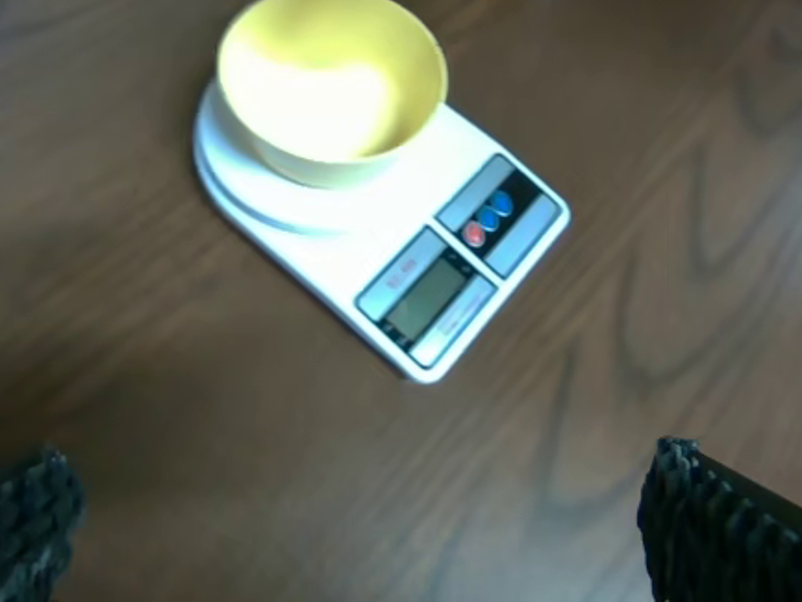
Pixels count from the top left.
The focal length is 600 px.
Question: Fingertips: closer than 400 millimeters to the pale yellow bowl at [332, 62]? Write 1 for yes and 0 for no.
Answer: 1

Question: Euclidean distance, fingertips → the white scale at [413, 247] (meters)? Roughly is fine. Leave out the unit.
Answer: 0.26

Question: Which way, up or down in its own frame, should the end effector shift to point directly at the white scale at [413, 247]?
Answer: down

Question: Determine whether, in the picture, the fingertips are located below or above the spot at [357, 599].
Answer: above

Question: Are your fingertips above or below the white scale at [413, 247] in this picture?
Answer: below

